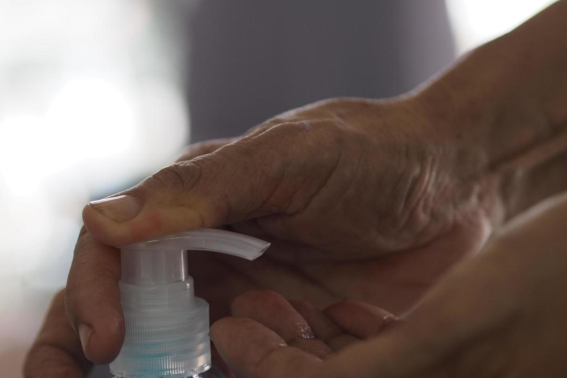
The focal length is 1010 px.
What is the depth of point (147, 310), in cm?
28.7
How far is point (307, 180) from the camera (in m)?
0.339
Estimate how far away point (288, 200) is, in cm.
33.9
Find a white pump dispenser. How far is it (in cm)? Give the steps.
Pixel: (170, 303)
Edge pixels: (139, 377), (202, 229)
Size in the image = √((202 - 139)² + (377 - 229)²) = 161 px
Actual size ≈ 4.6 cm
Depth = focal length · actual size / size in the image = 1010 · 4.6 / 161 = 28.9 cm
